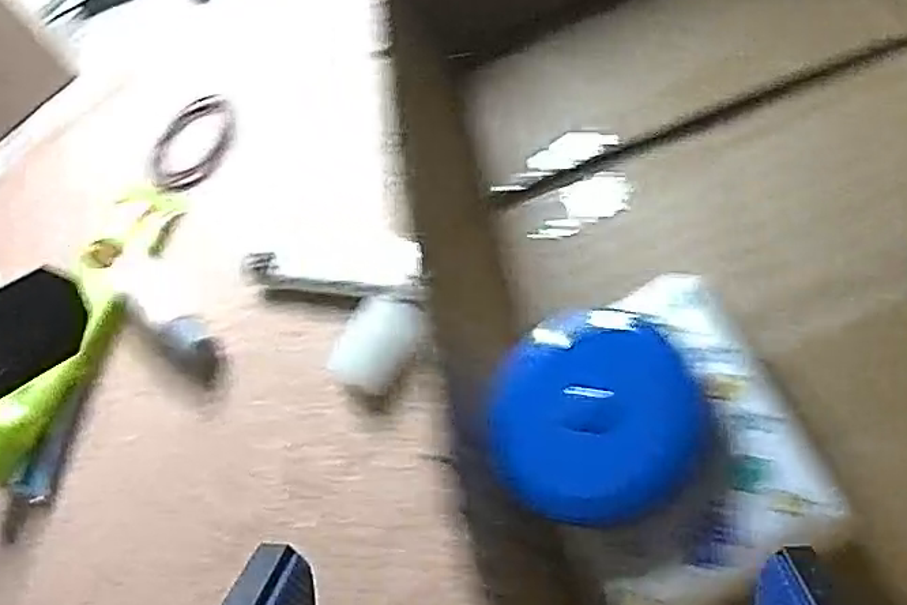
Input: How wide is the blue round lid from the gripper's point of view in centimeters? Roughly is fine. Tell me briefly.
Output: Around 5 centimetres, I'd say.
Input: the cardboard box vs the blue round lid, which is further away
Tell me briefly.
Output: The farther one is the cardboard box.
